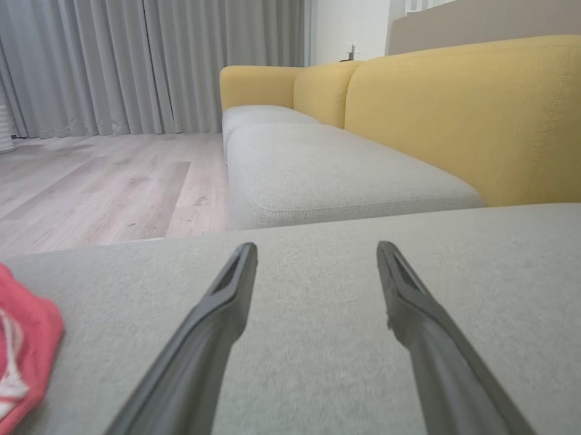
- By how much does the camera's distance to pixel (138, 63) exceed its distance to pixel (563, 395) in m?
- Around 3.08 meters, I think.
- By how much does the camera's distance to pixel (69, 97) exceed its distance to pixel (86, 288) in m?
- Around 2.96 meters, I think.
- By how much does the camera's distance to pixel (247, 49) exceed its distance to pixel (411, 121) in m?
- Around 2.38 meters, I think.
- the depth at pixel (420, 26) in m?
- 1.42 meters or so.
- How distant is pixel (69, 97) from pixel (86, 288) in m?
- roughly 3.84 meters
